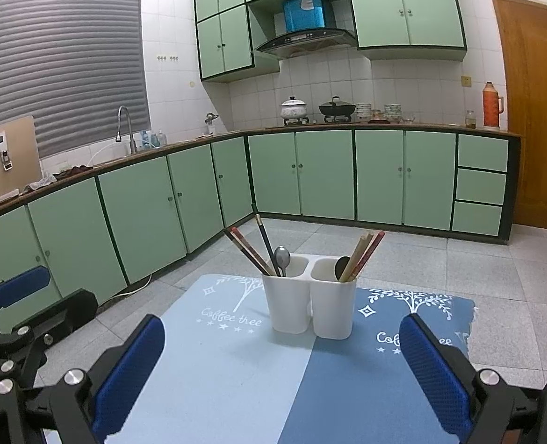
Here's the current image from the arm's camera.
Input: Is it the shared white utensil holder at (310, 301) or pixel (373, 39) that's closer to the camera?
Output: the shared white utensil holder at (310, 301)
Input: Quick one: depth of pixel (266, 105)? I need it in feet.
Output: 9.0 feet
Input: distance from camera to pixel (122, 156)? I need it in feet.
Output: 6.4 feet
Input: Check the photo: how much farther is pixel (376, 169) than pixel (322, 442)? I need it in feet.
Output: 5.4 feet
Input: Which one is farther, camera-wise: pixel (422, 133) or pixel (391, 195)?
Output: pixel (391, 195)
